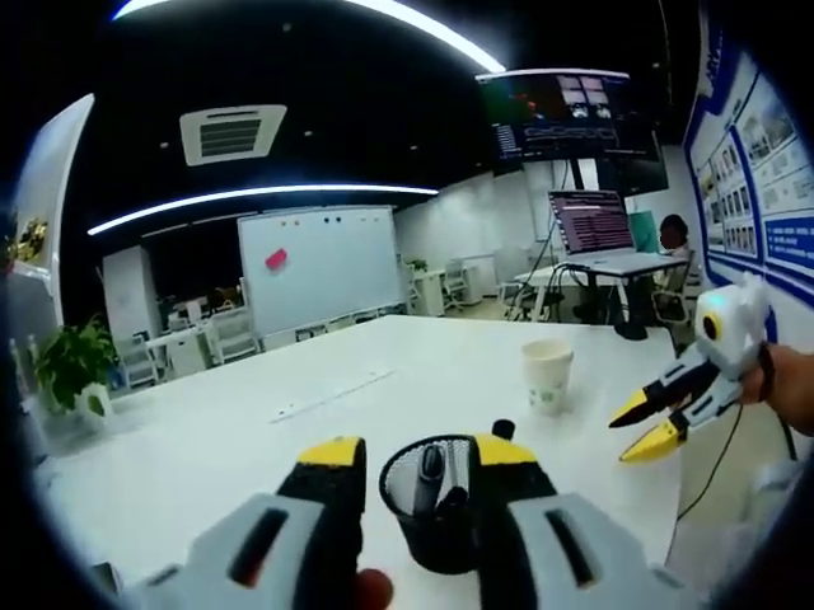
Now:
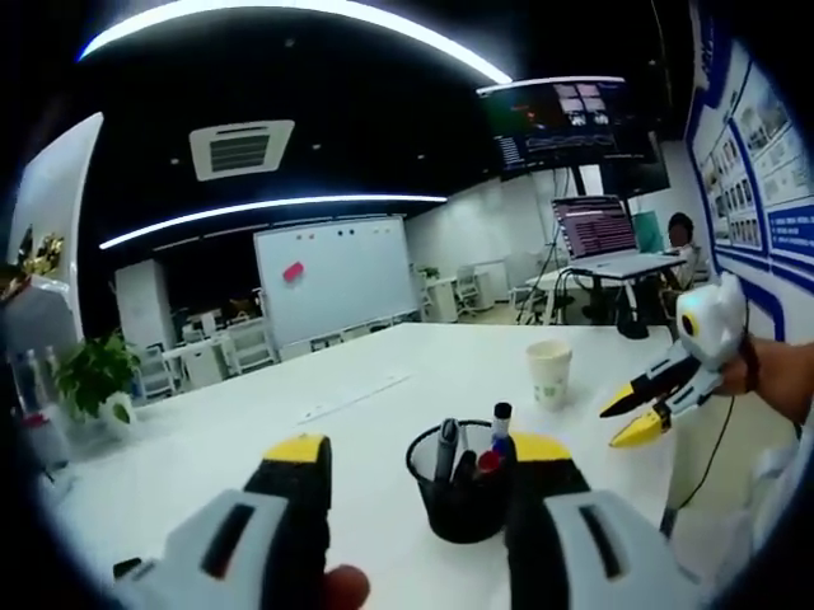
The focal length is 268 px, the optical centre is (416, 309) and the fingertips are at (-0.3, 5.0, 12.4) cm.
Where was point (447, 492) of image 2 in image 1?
[428, 527]
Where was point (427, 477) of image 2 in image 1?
[405, 510]
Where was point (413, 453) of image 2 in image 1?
[390, 473]
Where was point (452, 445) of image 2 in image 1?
[436, 482]
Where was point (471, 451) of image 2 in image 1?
[460, 488]
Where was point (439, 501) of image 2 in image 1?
[420, 535]
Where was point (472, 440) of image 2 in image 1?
[461, 468]
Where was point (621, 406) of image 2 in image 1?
[632, 415]
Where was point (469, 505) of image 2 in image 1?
[456, 540]
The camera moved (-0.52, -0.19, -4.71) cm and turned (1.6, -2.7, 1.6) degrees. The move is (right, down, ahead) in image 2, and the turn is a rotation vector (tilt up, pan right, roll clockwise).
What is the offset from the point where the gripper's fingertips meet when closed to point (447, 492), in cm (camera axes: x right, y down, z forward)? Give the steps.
Same point in image 1: (428, 527)
Lens distortion: too large to triangulate
Estimated depth ~ 15.7 cm
Right of the camera ~ 2.1 cm
Down from the camera ~ 13.0 cm
From the fingertips = (right, down, depth) - fingertips = (2.1, 13.0, 15.7) - (-0.3, 5.0, 12.4) = (2.4, 8.0, 3.3) cm
Between the fingers? no
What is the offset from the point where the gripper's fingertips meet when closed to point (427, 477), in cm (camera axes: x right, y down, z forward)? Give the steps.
Same point in image 1: (405, 510)
Lens distortion: too large to triangulate
Estimated depth ~ 18.7 cm
Right of the camera ~ 0.9 cm
Down from the camera ~ 13.7 cm
From the fingertips = (right, down, depth) - fingertips = (0.9, 13.7, 18.7) - (-0.3, 5.0, 12.4) = (1.2, 8.7, 6.3) cm
Between the fingers? no
